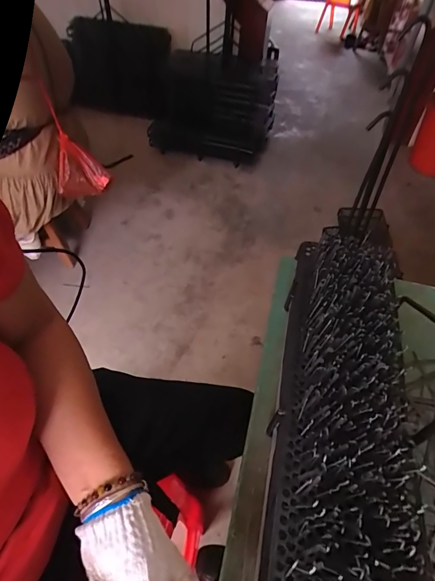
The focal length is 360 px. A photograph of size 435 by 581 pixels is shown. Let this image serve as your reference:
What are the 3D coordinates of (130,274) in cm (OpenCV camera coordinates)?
(-38.8, -7.1, 159.2)

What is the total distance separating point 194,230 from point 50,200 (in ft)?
2.414

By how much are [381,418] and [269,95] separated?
7.094 feet

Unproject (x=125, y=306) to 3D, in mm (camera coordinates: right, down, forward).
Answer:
(-368, 63, 1420)

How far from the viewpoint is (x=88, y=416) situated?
345mm

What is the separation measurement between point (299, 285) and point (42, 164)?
1.011 meters

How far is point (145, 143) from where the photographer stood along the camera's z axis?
2284 mm

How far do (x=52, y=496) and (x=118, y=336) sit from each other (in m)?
0.941

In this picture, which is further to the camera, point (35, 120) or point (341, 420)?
point (35, 120)

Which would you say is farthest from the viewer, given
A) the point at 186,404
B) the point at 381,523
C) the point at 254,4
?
the point at 254,4

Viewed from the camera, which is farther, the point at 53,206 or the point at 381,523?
the point at 53,206

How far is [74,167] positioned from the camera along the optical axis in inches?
46.74

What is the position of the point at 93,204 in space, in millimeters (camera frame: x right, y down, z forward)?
(-627, -436, 1810)

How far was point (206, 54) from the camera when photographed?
221.8cm

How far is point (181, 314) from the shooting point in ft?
4.556

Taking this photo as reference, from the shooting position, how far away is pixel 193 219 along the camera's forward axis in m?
1.862

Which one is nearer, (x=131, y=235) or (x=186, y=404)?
(x=186, y=404)

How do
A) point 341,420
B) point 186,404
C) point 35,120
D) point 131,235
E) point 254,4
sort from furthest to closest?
point 254,4 > point 131,235 > point 35,120 > point 186,404 > point 341,420

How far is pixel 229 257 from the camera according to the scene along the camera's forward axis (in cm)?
166.0

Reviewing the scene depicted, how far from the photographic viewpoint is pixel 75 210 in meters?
1.654

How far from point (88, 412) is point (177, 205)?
5.543ft

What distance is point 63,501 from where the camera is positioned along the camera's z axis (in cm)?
39.7

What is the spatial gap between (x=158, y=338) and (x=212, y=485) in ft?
1.662
